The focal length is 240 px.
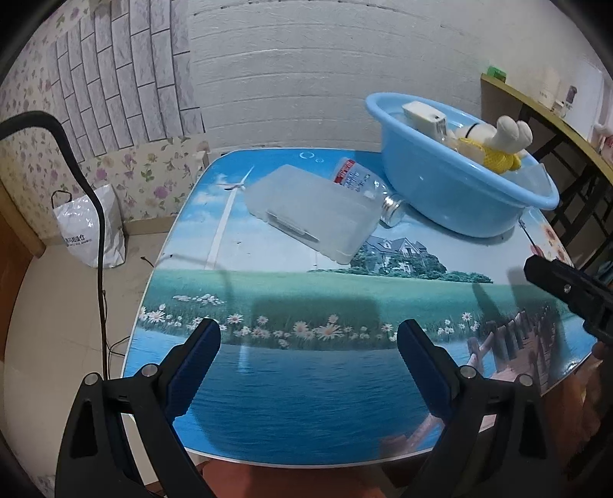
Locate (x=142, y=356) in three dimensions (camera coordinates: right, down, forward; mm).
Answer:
(-125, 76, 134)

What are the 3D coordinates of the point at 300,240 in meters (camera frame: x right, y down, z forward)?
(-0.006, -0.013, 0.202)

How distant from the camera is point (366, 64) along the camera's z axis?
1.555ft

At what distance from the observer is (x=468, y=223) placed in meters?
0.19

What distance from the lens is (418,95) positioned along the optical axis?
53.9cm

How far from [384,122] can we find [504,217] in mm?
143

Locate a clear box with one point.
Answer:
(310,211)

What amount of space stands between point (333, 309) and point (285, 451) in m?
0.10

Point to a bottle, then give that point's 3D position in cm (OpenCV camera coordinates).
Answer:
(364, 184), at (5.4, -6.7, 21.0)

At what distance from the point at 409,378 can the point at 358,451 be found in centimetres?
5.9

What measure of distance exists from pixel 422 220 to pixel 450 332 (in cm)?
12.3

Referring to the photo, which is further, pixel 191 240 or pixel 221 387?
pixel 191 240

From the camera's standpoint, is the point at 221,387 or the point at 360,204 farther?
the point at 360,204

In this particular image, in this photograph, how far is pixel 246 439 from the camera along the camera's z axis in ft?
0.35

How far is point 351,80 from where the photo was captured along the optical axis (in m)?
0.52

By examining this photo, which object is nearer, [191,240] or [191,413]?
[191,413]

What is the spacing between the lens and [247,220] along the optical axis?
0.727 ft

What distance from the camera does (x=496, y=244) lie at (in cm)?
21.0

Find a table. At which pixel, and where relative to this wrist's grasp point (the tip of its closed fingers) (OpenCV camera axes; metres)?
(307, 291), offset (0.000, -0.008, 0.043)

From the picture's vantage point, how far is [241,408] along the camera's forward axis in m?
0.12
